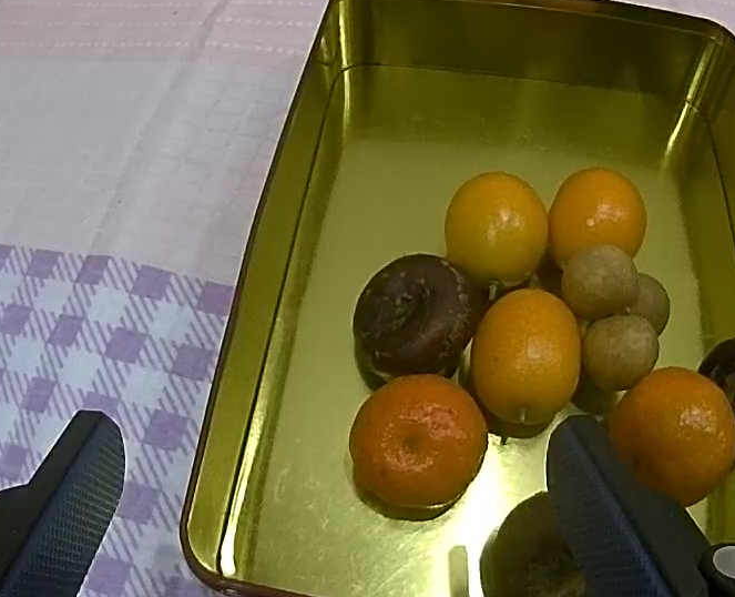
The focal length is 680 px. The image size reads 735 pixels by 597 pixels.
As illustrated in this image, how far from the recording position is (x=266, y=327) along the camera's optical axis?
0.719ft

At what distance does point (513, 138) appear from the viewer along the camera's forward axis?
0.276 metres

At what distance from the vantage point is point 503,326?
0.200 meters

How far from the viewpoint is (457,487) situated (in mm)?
185

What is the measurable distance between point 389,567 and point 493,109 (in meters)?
0.192

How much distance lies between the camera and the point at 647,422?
17.9 centimetres

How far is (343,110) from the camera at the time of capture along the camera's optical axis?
282 millimetres

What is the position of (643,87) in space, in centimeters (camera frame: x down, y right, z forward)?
(-9.4, 12.8, 28.4)

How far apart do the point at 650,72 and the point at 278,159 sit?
0.584 ft

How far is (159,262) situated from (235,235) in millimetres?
31

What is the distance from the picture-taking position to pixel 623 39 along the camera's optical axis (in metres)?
0.265

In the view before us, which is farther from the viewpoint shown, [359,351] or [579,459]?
[359,351]

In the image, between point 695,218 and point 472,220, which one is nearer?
point 472,220

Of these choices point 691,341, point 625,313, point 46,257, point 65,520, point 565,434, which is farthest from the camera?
point 46,257

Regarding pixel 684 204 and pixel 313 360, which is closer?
pixel 313 360

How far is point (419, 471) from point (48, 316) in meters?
0.150

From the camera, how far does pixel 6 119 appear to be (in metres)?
0.295

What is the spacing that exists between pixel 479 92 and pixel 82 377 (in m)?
0.202

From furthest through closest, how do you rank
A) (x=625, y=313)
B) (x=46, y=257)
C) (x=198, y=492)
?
(x=46, y=257) > (x=625, y=313) > (x=198, y=492)

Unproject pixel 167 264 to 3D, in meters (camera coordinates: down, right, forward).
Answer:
(-0.012, -0.075, 0.249)

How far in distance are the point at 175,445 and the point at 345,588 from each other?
7.2cm

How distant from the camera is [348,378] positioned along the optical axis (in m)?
0.224

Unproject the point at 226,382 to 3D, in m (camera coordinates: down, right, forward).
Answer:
(0.023, -0.037, 0.178)
